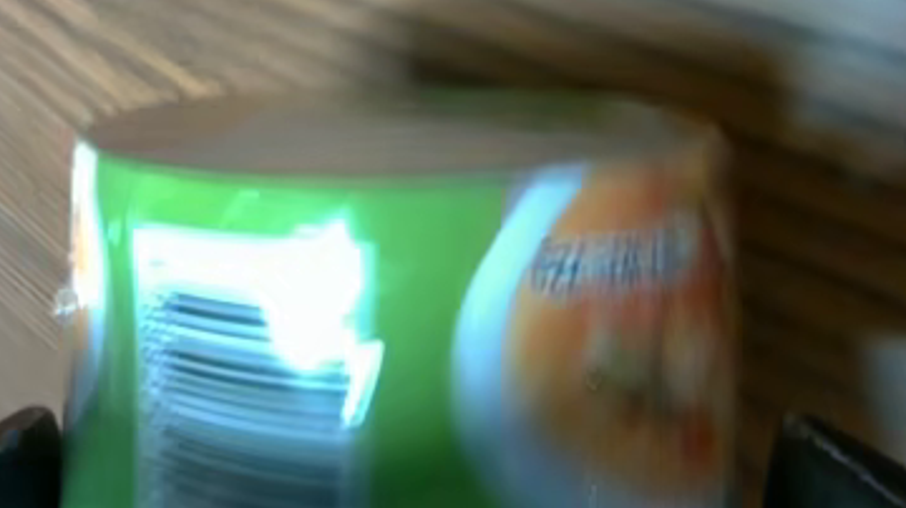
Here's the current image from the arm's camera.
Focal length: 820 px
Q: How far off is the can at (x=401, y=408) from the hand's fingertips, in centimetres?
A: 3.0 centimeters
